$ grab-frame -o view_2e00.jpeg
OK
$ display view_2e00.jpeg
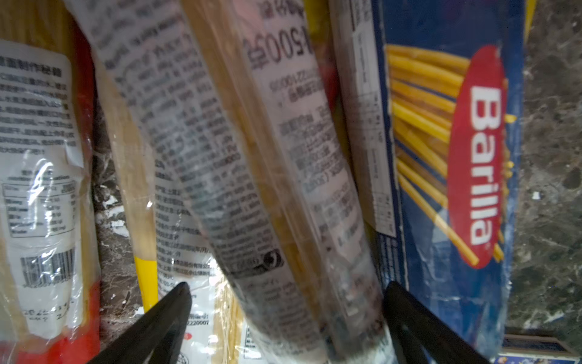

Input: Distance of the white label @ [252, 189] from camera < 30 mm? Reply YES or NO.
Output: NO
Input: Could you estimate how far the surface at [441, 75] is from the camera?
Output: From the viewpoint of this photo, the surface at [441, 75] is 69 mm away.
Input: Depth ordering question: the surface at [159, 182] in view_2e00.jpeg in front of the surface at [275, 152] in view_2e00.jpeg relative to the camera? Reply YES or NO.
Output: NO
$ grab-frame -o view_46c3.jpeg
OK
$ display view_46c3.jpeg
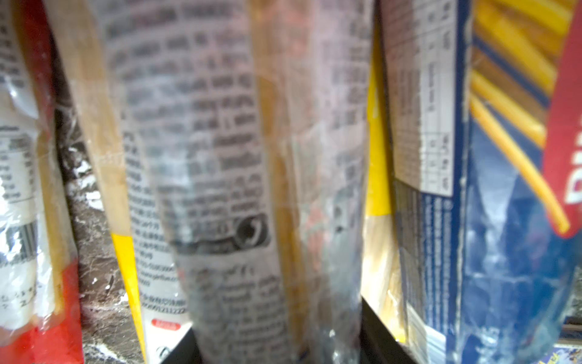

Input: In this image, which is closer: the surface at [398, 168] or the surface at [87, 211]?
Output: In this photo, of the surface at [398, 168] and the surface at [87, 211], the one closer to the camera is the surface at [398, 168].
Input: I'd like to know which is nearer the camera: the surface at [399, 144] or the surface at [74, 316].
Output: In this photo, of the surface at [399, 144] and the surface at [74, 316], the one closer to the camera is the surface at [399, 144].
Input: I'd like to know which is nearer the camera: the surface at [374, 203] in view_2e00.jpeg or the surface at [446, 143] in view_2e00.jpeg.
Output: Comparing how far the surface at [374, 203] in view_2e00.jpeg and the surface at [446, 143] in view_2e00.jpeg are from the camera, the nearer is the surface at [446, 143] in view_2e00.jpeg.
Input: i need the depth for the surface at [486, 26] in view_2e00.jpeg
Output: The range from the camera to the surface at [486, 26] in view_2e00.jpeg is 67 mm.
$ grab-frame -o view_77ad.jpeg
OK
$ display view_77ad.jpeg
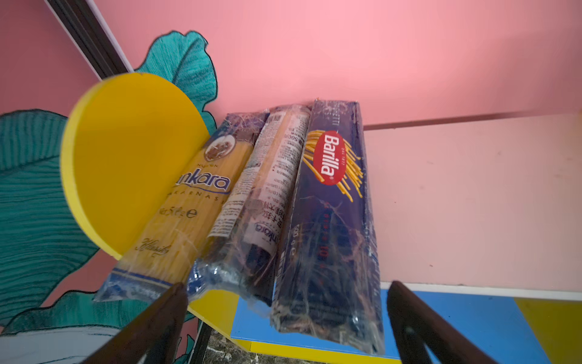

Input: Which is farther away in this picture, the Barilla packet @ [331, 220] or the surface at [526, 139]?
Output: Between the surface at [526, 139] and the Barilla packet @ [331, 220], the one that lies farther from the camera is the surface at [526, 139].
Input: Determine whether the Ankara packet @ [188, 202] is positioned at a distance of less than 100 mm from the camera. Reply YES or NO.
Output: NO
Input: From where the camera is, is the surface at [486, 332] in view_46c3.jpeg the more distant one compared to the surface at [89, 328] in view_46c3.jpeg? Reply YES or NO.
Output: NO
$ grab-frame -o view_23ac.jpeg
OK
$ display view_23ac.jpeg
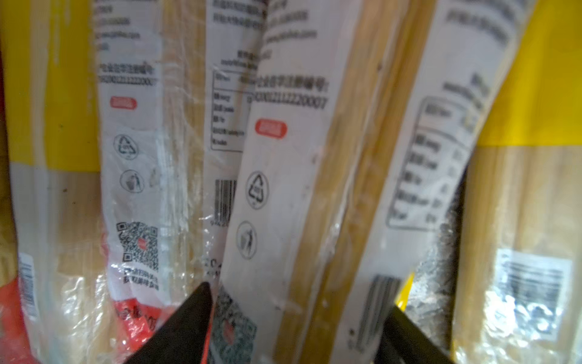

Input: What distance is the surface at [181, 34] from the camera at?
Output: In camera coordinates, the surface at [181, 34] has a depth of 78 mm.
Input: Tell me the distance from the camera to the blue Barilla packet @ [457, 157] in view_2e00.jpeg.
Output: The scene depth at the blue Barilla packet @ [457, 157] in view_2e00.jpeg is 76 mm.
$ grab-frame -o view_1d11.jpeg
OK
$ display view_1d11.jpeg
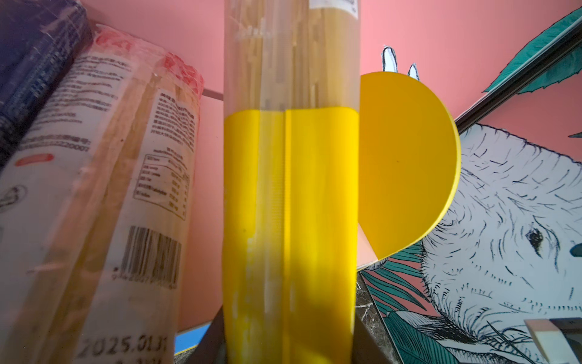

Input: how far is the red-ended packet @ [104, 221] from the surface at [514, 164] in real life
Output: The direct distance between the surface at [514, 164] and the red-ended packet @ [104, 221] works out to 810 mm.
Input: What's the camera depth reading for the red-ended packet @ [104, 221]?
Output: Along the camera's viewing axis, the red-ended packet @ [104, 221] is 87 mm out.
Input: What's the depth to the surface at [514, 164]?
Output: The distance between the lens and the surface at [514, 164] is 531 mm.
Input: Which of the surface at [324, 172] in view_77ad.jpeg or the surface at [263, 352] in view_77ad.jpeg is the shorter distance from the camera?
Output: Depth-wise, of the surface at [324, 172] in view_77ad.jpeg and the surface at [263, 352] in view_77ad.jpeg, the nearer is the surface at [324, 172] in view_77ad.jpeg.
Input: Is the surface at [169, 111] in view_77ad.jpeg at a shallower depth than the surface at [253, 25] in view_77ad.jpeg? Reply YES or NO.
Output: YES
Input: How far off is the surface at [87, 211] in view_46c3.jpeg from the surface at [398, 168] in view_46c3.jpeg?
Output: Straight-line distance, the surface at [398, 168] in view_46c3.jpeg to the surface at [87, 211] in view_46c3.jpeg: 181 mm.
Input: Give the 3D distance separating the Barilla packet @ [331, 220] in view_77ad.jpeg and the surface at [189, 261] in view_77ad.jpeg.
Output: The 3D distance between the Barilla packet @ [331, 220] in view_77ad.jpeg and the surface at [189, 261] in view_77ad.jpeg comes to 120 mm.
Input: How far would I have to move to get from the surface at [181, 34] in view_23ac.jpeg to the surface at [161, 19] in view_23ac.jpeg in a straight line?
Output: The straight-line distance between the surface at [181, 34] in view_23ac.jpeg and the surface at [161, 19] in view_23ac.jpeg is 8 mm.
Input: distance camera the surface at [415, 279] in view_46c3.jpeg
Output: Relative to the camera, the surface at [415, 279] in view_46c3.jpeg sits at a depth of 97 mm.
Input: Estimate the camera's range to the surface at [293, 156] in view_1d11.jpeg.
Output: The camera is separated from the surface at [293, 156] in view_1d11.jpeg by 70 mm.
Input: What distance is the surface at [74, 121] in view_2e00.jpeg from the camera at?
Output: The surface at [74, 121] in view_2e00.jpeg has a depth from the camera of 111 mm.
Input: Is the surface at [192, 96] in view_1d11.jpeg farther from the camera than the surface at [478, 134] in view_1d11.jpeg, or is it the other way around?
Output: In terms of distance to the camera, between the surface at [192, 96] in view_1d11.jpeg and the surface at [478, 134] in view_1d11.jpeg the larger belongs to the surface at [478, 134] in view_1d11.jpeg.
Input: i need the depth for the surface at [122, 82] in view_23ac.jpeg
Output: The surface at [122, 82] in view_23ac.jpeg has a depth from the camera of 82 mm.
